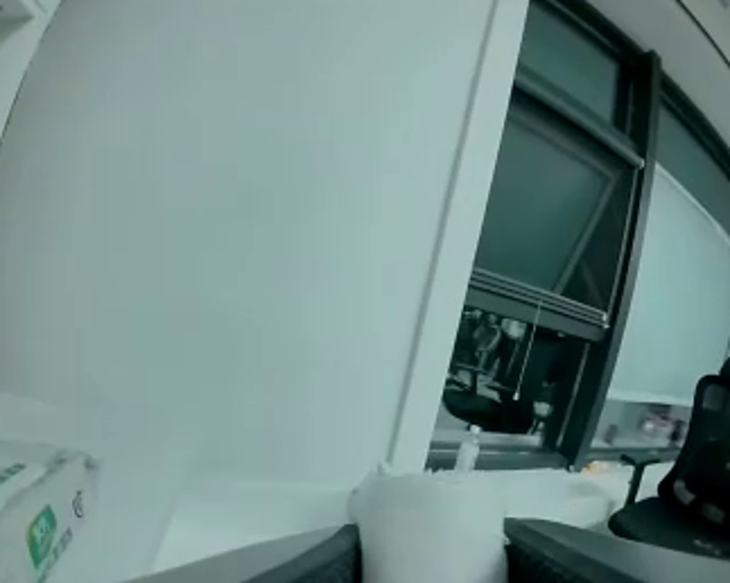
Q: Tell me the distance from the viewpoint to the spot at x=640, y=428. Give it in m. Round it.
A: 1.53m or so.
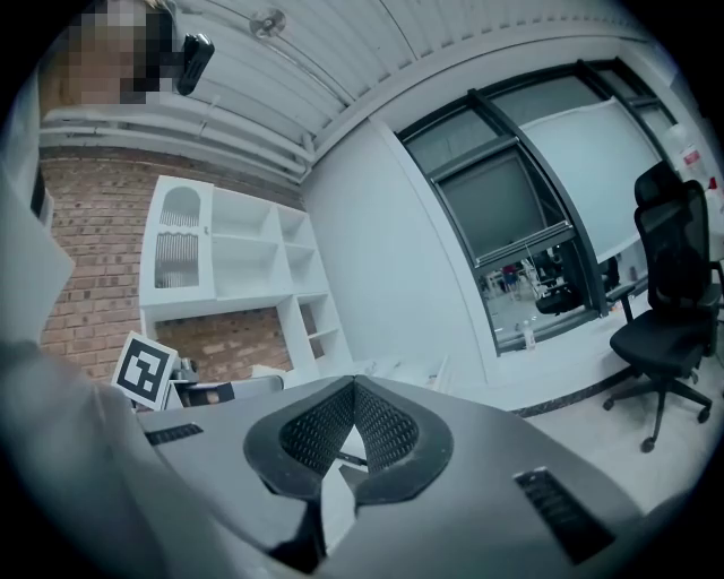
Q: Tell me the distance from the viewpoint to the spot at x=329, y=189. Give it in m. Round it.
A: 1.44m or so.
